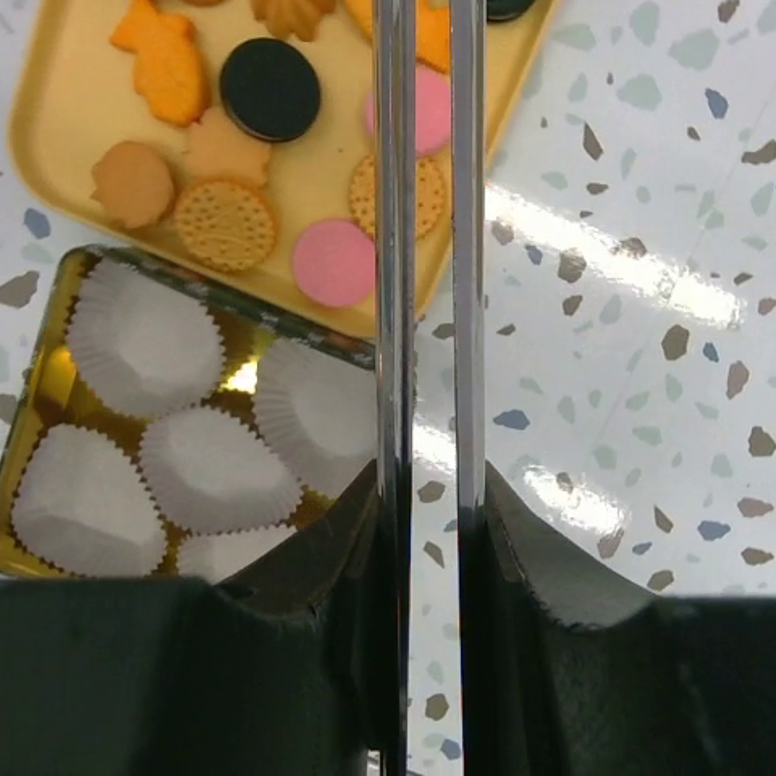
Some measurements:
Query: Cutting the print down the middle and keeping only the left piece, would you still have most of the black cookie near (x=269, y=81)?
[A] no [B] yes
Result: [B] yes
Query: Suppose the photo fades out column by column, beginning on the right. Is the black cookie near (x=269, y=81) gone before the middle of the picture?
[A] no [B] yes
Result: [A] no
Query: Were the photo reflected across its vertical midline, where would the yellow tray near (x=78, y=105) end up, left or right?
[A] left [B] right
Result: [B] right
